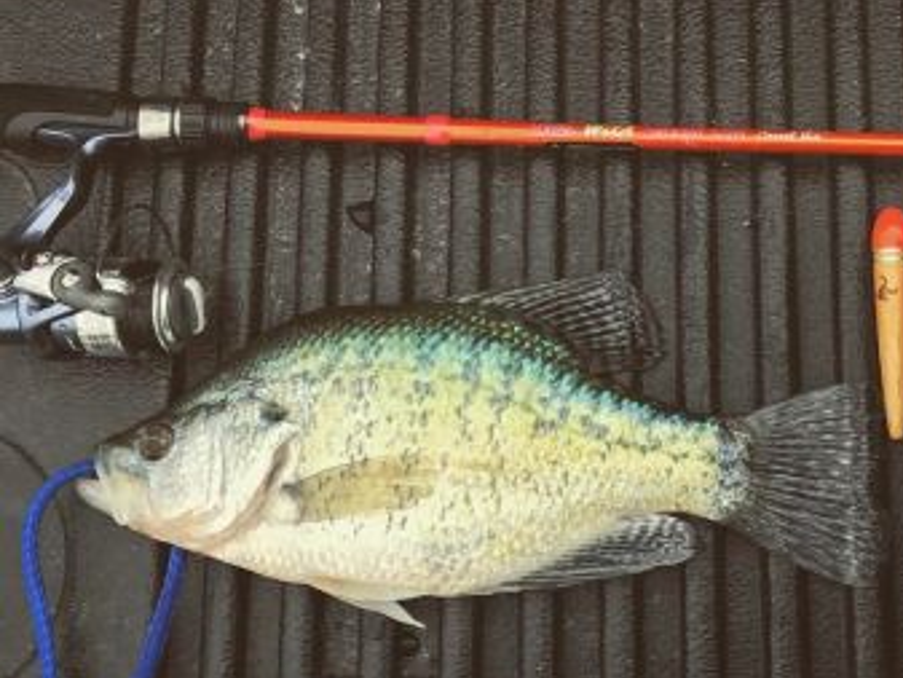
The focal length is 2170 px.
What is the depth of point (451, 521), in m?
0.708
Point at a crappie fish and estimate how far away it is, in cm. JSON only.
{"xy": [478, 456], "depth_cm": 71.1}
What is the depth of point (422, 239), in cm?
77.0
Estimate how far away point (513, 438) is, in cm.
71.4
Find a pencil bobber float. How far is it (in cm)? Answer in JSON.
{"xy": [893, 312], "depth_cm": 73.6}
